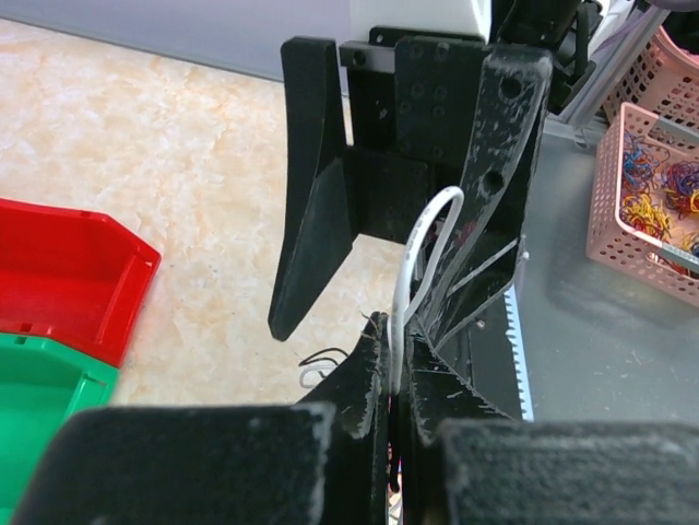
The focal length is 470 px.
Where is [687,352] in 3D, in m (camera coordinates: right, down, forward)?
(0.438, 0.117, 0.567)

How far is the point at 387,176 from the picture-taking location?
221 millimetres

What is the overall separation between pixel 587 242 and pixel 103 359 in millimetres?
597

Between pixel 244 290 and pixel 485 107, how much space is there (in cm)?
39.1

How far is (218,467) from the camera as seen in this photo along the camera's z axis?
32mm

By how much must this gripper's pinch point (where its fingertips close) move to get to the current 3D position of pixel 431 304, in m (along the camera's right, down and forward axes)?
(0.016, -0.004, 0.022)

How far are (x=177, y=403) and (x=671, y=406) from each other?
1.772 feet

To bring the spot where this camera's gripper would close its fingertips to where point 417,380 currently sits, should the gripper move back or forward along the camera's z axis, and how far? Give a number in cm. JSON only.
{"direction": "back", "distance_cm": 6.0}

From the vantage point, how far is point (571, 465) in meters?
0.03

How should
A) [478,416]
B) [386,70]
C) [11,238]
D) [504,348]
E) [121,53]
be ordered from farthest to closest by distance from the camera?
[121,53] > [504,348] > [11,238] > [386,70] > [478,416]

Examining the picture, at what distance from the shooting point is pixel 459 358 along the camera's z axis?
0.51 metres

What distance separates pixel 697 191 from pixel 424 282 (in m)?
0.73

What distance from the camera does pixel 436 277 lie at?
17.3 centimetres

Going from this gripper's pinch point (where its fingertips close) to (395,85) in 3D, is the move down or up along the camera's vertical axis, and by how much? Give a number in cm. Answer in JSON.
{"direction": "up", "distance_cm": 9.2}

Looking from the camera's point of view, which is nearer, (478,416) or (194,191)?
(478,416)

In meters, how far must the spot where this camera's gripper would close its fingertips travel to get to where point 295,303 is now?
0.07

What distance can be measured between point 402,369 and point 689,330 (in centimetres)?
66.7

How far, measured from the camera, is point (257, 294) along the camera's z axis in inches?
20.14

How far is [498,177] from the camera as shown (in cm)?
17.0

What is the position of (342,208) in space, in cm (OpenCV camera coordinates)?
(-0.3, -2.6, 22.5)

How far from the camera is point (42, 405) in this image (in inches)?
16.40

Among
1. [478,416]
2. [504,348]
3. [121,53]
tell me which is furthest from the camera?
[121,53]

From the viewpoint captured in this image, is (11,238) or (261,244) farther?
(261,244)

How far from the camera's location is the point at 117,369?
1.360 feet

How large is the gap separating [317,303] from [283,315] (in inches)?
12.54

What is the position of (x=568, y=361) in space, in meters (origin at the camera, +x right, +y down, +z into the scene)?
(0.257, 0.116, 0.529)

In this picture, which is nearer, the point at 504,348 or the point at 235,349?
the point at 235,349
